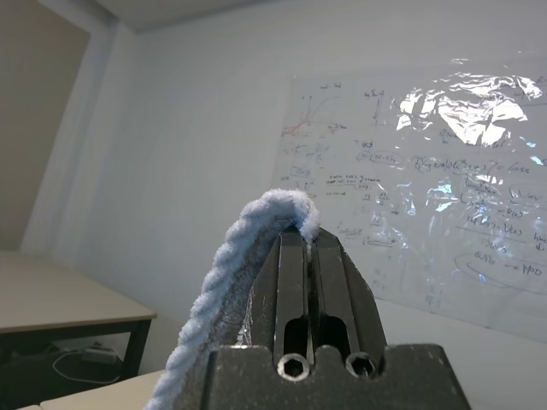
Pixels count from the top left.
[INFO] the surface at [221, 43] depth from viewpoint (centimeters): 198.6
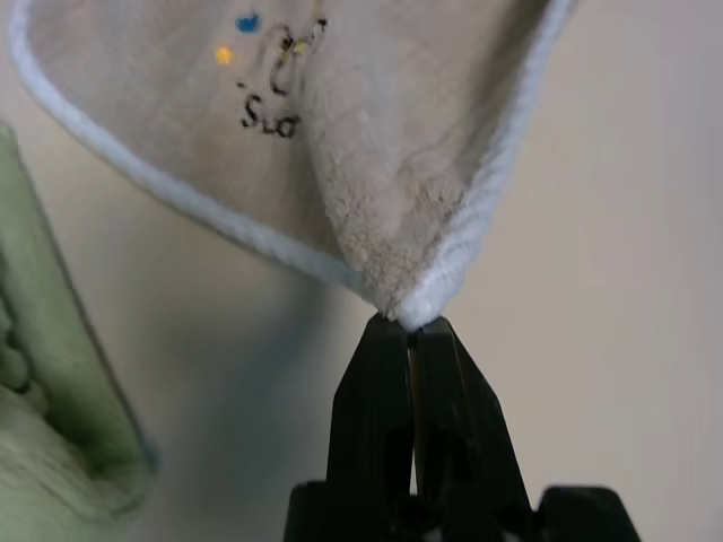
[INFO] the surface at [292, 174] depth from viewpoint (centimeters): 16.0
